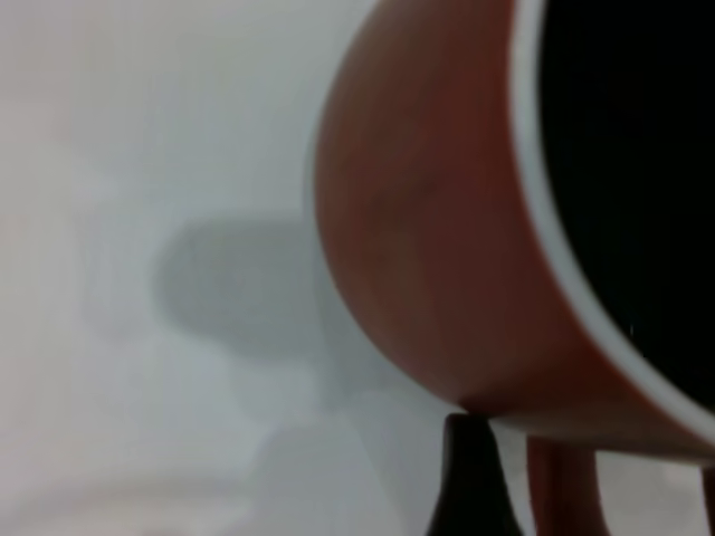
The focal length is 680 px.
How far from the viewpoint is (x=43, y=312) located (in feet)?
0.50

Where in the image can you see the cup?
(425, 223)

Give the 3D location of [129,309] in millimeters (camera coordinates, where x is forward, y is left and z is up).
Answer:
(156, 51, -8)

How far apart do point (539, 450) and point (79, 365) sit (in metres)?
0.12

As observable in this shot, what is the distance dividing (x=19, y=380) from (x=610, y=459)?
0.15 m

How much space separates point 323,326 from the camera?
0.551ft

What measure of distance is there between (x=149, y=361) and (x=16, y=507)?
42 millimetres

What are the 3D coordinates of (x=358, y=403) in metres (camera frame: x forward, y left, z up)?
(0.171, -0.002, -0.033)

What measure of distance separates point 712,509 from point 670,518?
0.01 m

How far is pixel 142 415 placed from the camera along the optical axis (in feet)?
0.52

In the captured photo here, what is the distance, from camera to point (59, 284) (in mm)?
152

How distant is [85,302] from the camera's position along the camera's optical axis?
15.4 centimetres

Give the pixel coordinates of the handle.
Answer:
[564, 491]

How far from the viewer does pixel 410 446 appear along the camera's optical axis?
17.5 centimetres

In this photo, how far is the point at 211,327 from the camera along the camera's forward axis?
16.1cm

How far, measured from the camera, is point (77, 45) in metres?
0.15
